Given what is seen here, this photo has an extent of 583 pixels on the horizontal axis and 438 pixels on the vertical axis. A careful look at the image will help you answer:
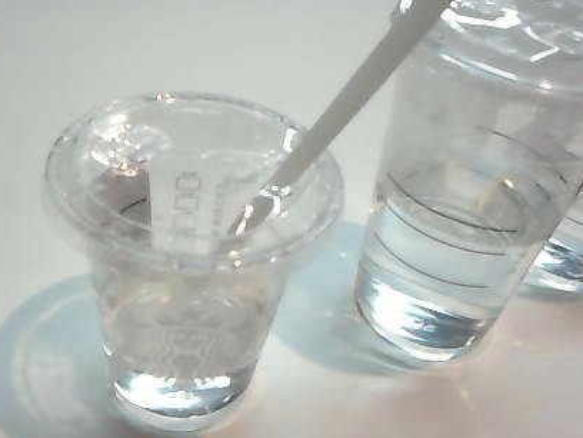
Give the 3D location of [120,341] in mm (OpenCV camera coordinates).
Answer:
(-59, 42, 222)

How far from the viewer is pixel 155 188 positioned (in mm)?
214

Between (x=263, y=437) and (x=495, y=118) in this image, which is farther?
(x=263, y=437)

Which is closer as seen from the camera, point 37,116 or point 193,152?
point 193,152

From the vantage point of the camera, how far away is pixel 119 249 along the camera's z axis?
179 mm

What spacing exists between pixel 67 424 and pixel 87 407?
0.034 feet

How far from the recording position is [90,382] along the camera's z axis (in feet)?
0.862

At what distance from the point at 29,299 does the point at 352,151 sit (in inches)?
8.96

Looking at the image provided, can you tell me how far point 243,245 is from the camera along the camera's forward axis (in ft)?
0.632

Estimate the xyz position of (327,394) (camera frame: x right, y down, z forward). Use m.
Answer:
(0.015, 0.074, 0.279)

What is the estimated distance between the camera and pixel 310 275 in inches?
13.10

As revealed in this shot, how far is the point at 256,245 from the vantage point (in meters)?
0.195

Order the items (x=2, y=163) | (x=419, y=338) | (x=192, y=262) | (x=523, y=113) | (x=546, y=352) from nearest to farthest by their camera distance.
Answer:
(x=192, y=262) → (x=523, y=113) → (x=419, y=338) → (x=546, y=352) → (x=2, y=163)

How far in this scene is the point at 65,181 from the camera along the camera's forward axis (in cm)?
19.1

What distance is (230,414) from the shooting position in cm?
26.2

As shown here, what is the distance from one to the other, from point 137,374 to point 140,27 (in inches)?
14.71

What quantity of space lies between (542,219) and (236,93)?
272 mm

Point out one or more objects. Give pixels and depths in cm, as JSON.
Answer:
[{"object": "straw", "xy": [390, 62], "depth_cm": 17.9}, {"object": "tall cup", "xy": [490, 191], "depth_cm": 23.4}]
